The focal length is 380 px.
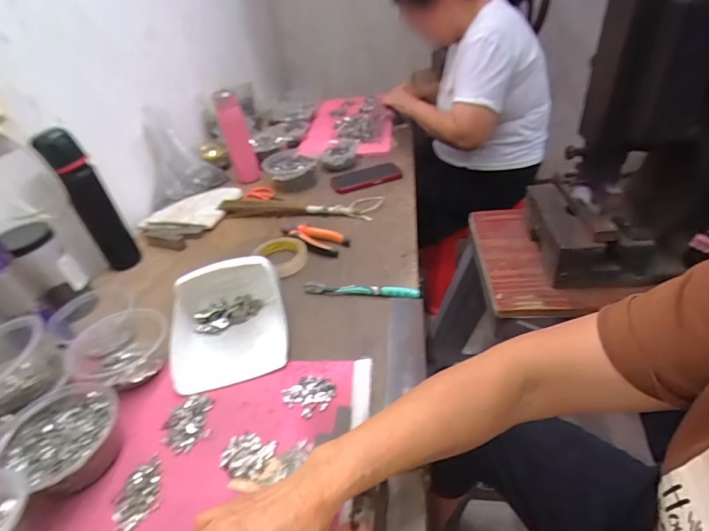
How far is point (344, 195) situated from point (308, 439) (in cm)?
59.2

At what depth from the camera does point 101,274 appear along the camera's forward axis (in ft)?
2.413

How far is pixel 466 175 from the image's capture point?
119.8 centimetres

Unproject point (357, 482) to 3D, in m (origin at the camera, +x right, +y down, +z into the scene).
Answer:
(0.003, 0.173, 0.307)

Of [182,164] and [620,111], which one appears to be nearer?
[620,111]

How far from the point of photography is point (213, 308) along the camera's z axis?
1.984ft

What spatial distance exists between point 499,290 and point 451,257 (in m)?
0.749

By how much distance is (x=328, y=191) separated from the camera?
91.3cm

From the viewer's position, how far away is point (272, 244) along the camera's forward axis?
0.729 m

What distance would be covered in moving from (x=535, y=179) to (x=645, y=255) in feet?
2.268

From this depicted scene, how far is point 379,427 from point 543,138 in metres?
1.099

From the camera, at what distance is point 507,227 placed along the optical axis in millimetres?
773

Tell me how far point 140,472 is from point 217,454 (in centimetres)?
8.0

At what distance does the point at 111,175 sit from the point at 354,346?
0.771m

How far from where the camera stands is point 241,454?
410 millimetres

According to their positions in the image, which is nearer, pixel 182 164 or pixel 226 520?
pixel 226 520

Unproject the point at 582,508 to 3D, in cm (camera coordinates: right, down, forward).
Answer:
(28.8, 30.7, 48.6)

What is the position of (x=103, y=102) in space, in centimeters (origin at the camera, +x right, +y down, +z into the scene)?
(-55.1, -35.7, 84.4)

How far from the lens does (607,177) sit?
0.570m

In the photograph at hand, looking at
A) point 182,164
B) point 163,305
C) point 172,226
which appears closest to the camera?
point 163,305

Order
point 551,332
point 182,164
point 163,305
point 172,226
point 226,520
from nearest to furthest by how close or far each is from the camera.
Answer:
point 226,520
point 551,332
point 163,305
point 172,226
point 182,164

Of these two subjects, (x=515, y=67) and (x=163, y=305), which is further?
(x=515, y=67)

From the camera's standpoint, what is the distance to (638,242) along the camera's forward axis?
22.66 inches
